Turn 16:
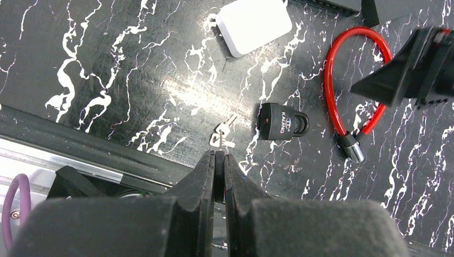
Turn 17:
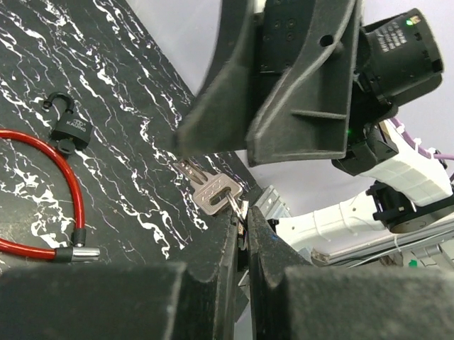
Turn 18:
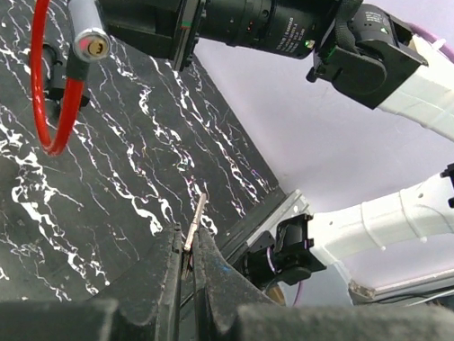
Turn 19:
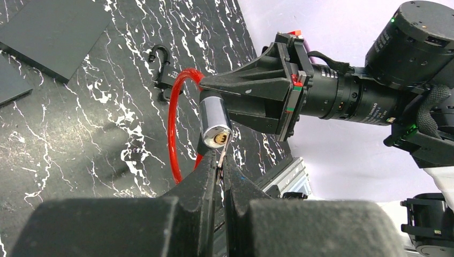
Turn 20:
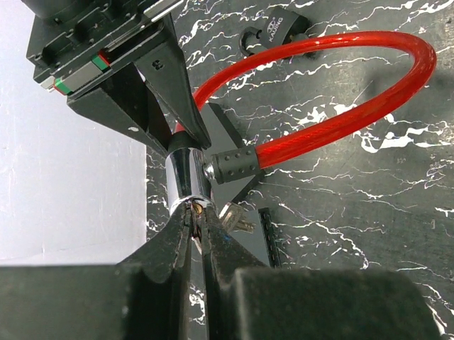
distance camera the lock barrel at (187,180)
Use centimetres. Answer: I'd say 15.9 cm.
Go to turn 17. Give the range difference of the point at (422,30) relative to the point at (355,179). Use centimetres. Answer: That's about -57.8 cm.
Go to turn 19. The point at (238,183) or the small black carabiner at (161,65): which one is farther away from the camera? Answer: The small black carabiner at (161,65) is the more distant one.
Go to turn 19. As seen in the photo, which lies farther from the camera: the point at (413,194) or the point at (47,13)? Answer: The point at (413,194) is further.
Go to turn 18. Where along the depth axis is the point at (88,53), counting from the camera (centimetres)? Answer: Somewhere near 24.1 cm.
